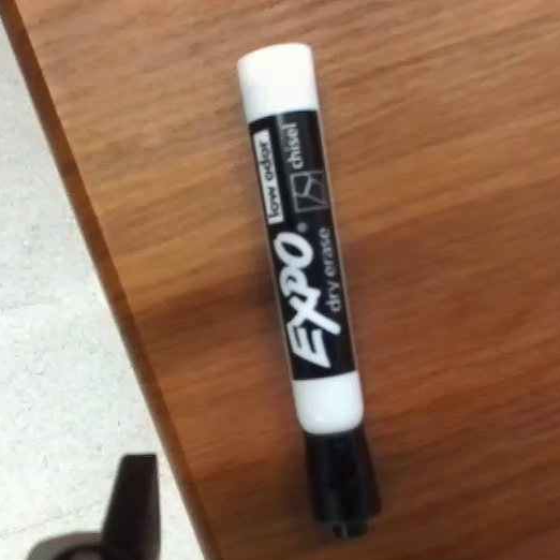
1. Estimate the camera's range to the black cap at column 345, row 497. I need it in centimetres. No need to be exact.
Approximately 19 centimetres.
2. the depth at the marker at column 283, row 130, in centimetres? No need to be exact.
Approximately 18 centimetres.
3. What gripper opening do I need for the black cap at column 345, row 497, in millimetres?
Approximately 16 millimetres.
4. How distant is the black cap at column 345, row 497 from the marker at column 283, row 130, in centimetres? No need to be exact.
9 centimetres
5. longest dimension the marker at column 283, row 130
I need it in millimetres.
It's 118 millimetres long.
